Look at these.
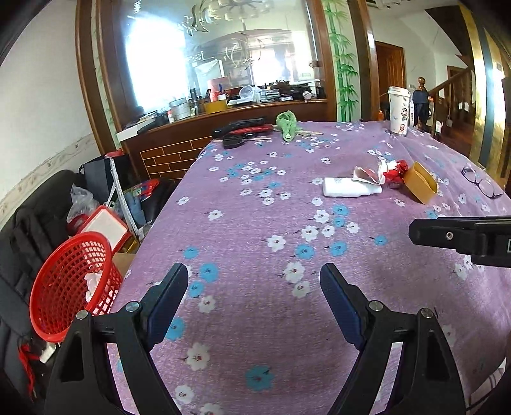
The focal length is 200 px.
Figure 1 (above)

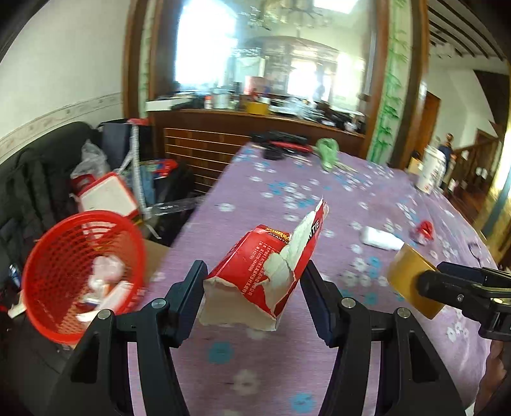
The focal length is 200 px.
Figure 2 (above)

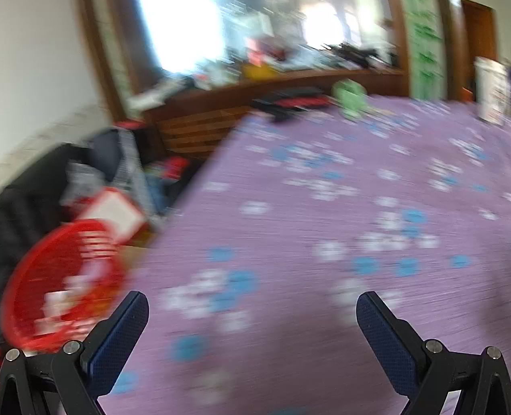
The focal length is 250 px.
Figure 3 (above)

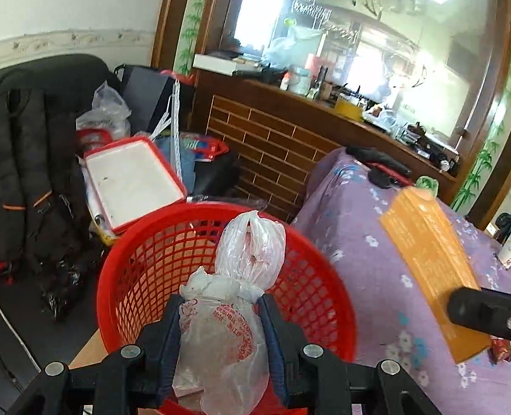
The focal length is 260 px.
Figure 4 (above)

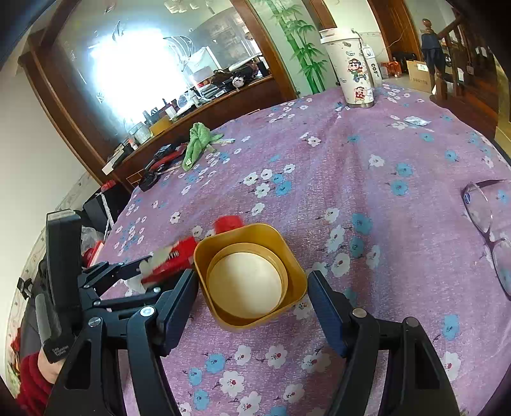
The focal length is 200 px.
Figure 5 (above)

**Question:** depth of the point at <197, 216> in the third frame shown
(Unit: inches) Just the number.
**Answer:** 12.4

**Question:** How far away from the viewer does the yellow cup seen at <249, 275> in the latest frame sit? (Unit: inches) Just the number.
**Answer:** 4.9

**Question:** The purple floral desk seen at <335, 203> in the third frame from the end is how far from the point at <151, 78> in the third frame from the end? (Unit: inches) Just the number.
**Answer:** 50.9

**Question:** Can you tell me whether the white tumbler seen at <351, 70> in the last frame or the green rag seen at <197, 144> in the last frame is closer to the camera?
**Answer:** white tumbler

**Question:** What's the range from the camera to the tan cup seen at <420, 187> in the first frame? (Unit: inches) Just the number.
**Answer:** 9.2

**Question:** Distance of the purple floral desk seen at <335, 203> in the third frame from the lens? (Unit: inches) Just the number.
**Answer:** 11.0

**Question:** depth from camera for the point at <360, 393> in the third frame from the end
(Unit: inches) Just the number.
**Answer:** 4.5

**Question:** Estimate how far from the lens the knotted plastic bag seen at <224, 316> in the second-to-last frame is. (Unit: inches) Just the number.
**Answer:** 3.6

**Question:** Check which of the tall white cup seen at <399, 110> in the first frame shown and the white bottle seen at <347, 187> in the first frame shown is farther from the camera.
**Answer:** tall white cup

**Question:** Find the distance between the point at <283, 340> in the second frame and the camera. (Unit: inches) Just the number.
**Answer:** 6.6

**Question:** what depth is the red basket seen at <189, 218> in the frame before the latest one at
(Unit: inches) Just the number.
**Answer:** 9.4

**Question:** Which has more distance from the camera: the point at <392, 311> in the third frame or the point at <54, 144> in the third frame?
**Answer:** point at <54, 144> in the third frame

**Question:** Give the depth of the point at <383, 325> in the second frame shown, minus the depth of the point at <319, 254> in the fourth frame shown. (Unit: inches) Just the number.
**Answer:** -7.6

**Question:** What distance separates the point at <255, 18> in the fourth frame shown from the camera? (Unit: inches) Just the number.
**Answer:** 40.3

